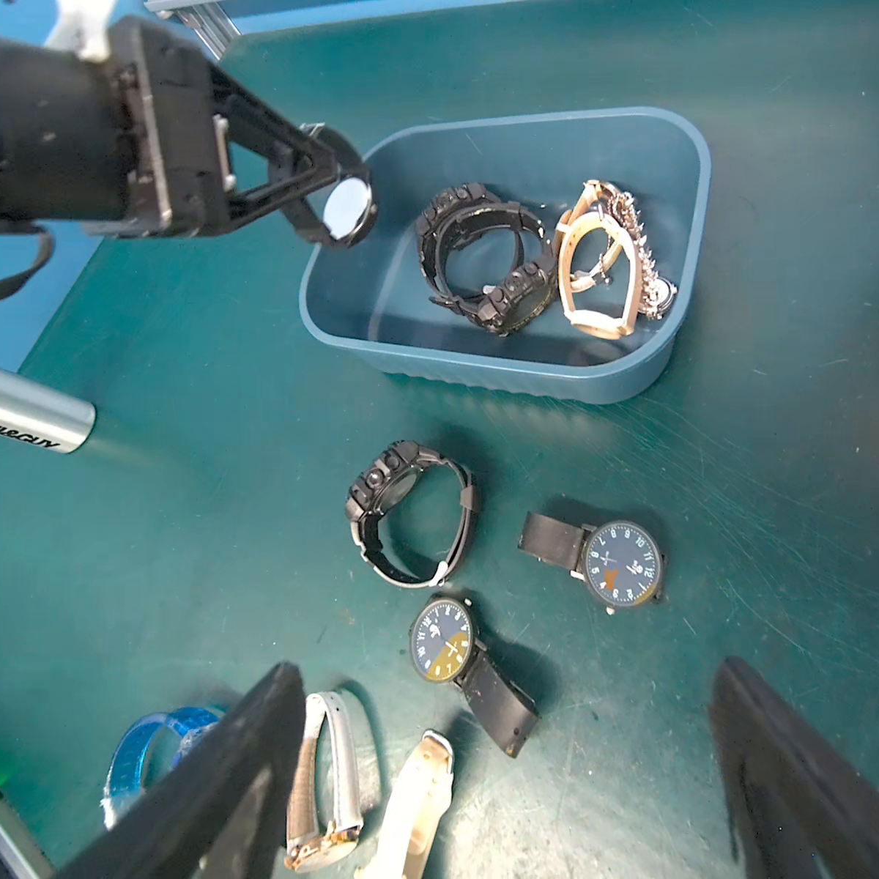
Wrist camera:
Would a small leftward shift of the gripper, as seen by the wrist camera, take it away from or toward the black chunky watch near column 385, row 483?
=> toward
With y growing downward, would a filter keeping objects whose y is smaller than the y of the black chunky watch near column 385, row 483 keep the black-dial watch near column 444, row 645?
=> no
From the wrist camera's view, if the gripper slides left, is it moving toward or away from the black chunky watch near column 385, row 483?
=> toward
